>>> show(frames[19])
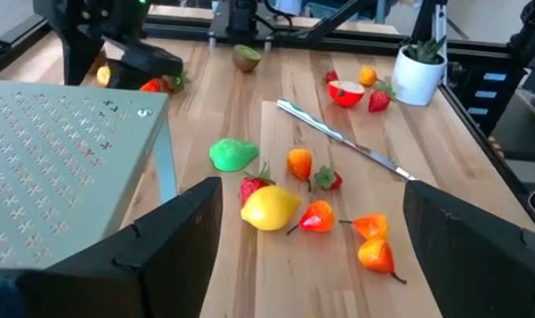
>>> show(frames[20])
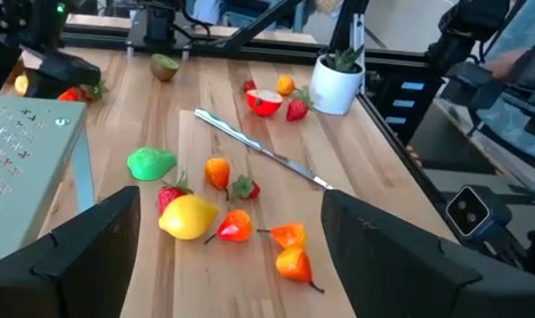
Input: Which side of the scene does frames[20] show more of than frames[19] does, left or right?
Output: right
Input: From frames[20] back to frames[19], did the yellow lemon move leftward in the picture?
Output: no
